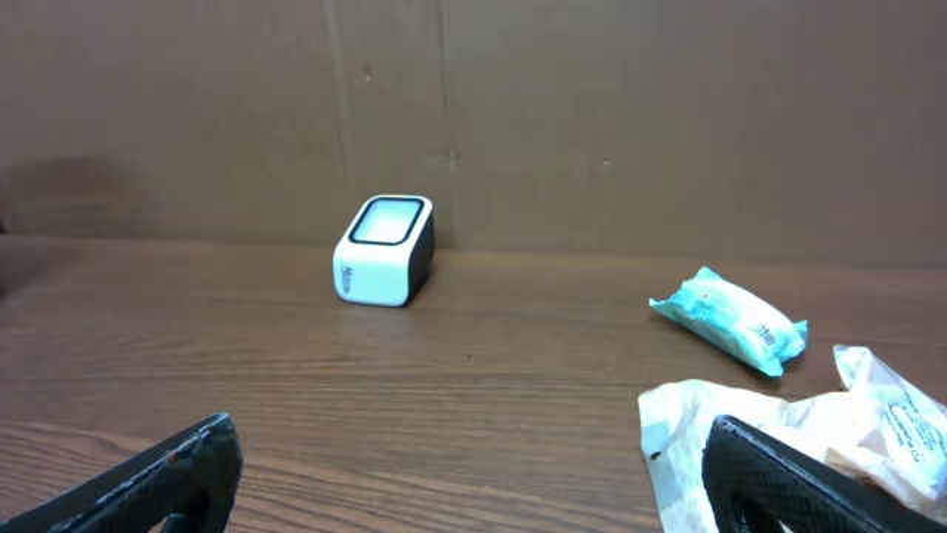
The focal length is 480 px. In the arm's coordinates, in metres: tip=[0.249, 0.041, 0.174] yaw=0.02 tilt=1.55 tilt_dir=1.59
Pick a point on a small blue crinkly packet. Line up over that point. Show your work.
Small blue crinkly packet: at (721, 311)
Going straight down, the gripper lands: below the image
Offset right in the image ≈ 0.203 m
Offset up in the image ≈ 0.278 m
Image right, in the arm's axes = (cos(yaw), sin(yaw)) = (cos(0.02), sin(0.02)) = (1.000, 0.020)
Image up, in the arm's axes = (-sin(yaw), cos(yaw)) = (-0.020, 1.000)
Move = offset right × image right + offset up × image up = 0.203 × (1.000, 0.020) + 0.278 × (-0.020, 1.000) = (0.197, 0.282) m
Target = tip + move = (0.249, 0.041) + (0.197, 0.282) = (0.446, 0.323) m
Distance to move = √(0.197² + 0.282²) = 0.344 m
Lined up already (within 0.02 m)? 0.344 ≥ 0.02, so no
